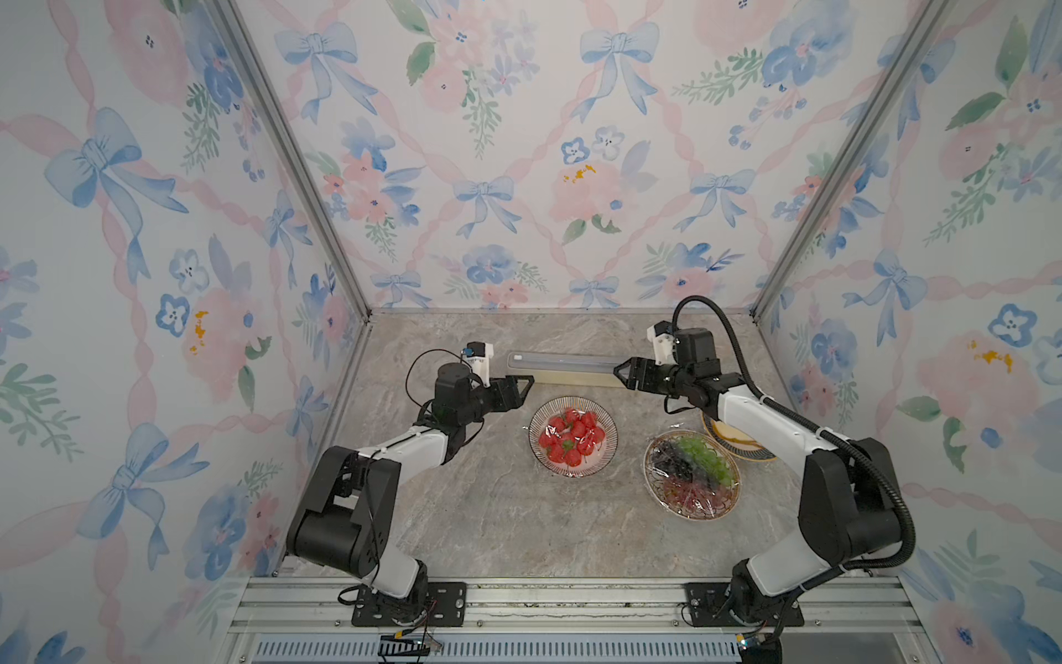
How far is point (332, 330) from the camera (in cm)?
111.3
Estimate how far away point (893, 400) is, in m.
0.798
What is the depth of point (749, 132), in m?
0.879
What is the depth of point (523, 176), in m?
0.962
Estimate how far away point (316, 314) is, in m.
1.029
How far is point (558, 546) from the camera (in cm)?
82.8
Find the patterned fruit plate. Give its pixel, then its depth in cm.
(657, 493), 86.3 cm
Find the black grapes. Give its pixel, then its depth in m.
(669, 457), 0.901 m
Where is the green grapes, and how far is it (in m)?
(698, 448), 0.915 m
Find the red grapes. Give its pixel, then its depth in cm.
(693, 497), 84.1 cm
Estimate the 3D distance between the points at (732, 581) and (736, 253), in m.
0.814
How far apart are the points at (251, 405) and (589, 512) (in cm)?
69.6
